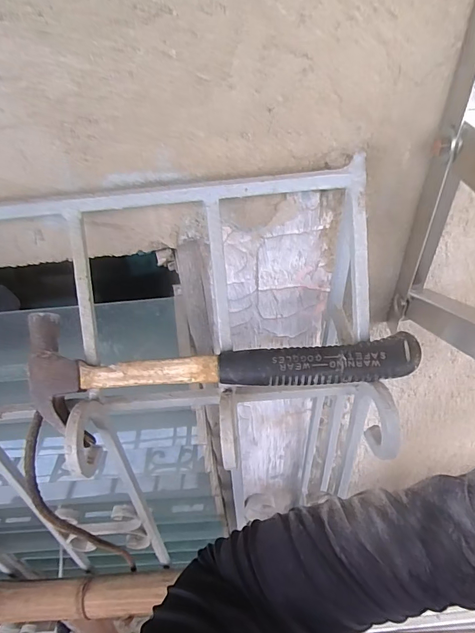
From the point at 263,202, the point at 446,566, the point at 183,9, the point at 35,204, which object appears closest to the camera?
the point at 446,566

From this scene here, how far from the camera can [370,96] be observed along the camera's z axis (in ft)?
0.995

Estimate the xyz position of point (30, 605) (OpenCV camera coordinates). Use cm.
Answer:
(-25.4, 35.6, 42.4)

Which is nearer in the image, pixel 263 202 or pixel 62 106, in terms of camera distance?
pixel 62 106

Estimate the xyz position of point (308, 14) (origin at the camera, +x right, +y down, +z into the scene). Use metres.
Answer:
(0.042, -0.177, 0.273)

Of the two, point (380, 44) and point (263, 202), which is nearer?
point (380, 44)

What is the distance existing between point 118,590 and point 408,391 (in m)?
0.446

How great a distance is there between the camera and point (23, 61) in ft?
0.910

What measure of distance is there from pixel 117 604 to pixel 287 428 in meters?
0.316

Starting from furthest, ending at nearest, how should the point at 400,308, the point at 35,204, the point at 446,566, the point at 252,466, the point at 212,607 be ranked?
1. the point at 252,466
2. the point at 400,308
3. the point at 35,204
4. the point at 212,607
5. the point at 446,566

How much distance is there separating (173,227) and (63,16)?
0.144 m

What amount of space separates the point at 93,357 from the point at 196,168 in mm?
166

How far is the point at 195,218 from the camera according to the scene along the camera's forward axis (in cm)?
35.0

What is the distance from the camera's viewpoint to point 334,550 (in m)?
0.224

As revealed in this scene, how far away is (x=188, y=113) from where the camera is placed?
11.86 inches

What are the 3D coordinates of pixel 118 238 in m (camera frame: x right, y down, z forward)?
(-0.104, -0.063, 0.355)

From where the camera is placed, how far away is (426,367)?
486 mm

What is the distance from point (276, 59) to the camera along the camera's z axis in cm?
28.7

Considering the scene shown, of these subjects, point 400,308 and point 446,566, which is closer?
point 446,566

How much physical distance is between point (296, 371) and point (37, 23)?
271mm

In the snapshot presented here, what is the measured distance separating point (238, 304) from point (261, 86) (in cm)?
18.3

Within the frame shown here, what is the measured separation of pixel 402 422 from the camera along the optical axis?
0.559m

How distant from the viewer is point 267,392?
12.20 inches
